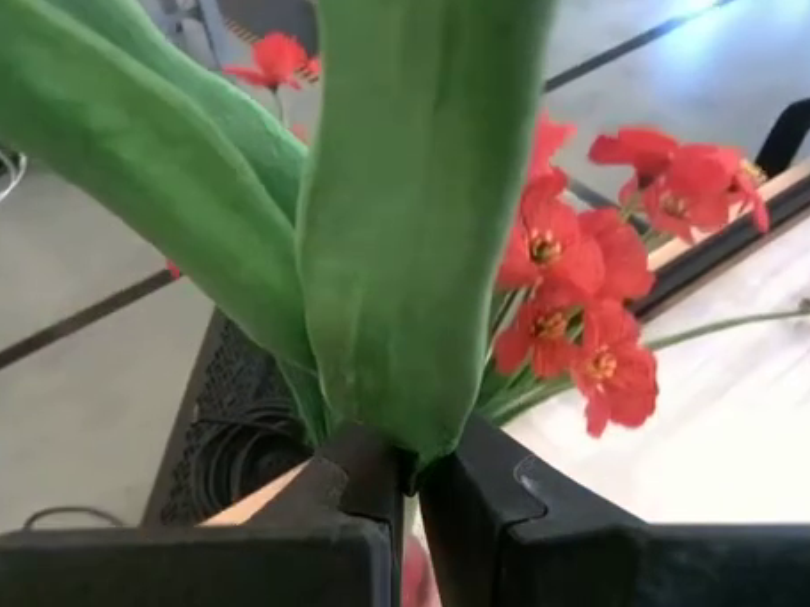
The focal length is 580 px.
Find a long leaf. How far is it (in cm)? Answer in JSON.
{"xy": [430, 47], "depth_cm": 6.7}
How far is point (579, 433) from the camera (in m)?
0.414
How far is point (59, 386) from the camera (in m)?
1.640
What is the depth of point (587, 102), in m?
2.288
